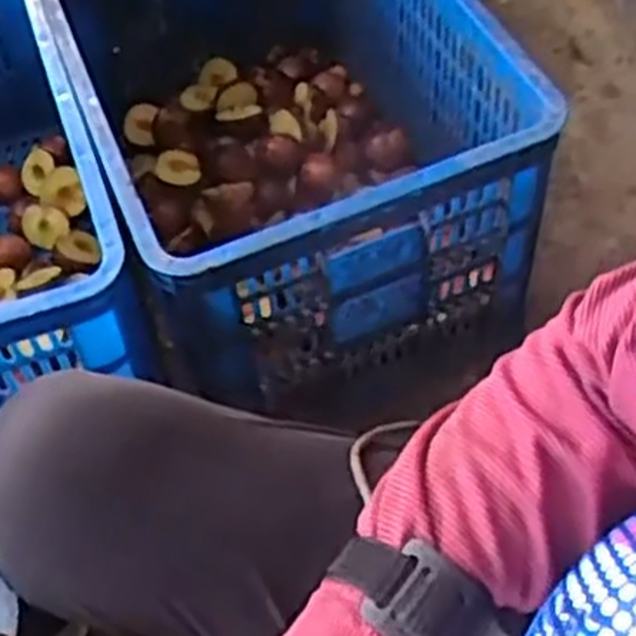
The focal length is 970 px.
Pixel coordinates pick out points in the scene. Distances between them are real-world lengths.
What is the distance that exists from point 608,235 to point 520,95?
0.311m

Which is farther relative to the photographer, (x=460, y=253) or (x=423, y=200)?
(x=460, y=253)

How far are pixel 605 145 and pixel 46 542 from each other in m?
0.882

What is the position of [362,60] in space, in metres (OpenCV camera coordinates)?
(0.056, -0.328, 1.221)

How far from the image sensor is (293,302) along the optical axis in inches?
34.08

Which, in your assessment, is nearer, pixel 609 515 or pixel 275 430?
pixel 609 515

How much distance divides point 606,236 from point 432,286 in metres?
0.297

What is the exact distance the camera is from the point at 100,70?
122.5 cm

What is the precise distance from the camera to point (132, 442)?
51.0 cm

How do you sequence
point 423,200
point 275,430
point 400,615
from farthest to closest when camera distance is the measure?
point 423,200
point 275,430
point 400,615

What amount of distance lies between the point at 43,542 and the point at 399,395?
22.81 inches

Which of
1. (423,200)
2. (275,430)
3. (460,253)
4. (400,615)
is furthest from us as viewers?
(460,253)

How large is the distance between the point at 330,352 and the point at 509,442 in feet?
1.831

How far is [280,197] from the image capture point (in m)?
1.125

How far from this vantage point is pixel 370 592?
0.371 metres

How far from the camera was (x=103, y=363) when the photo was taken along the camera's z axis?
33.62 inches

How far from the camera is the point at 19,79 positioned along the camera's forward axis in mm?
1209

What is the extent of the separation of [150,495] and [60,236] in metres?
0.684

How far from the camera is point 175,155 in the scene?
44.94 inches

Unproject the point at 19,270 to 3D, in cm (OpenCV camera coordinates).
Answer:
(-35.1, -5.6, 112.5)

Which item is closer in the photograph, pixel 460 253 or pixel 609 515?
pixel 609 515

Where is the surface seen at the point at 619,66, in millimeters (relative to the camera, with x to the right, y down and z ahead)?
(389, -327, 1263)

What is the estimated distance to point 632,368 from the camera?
36.7cm
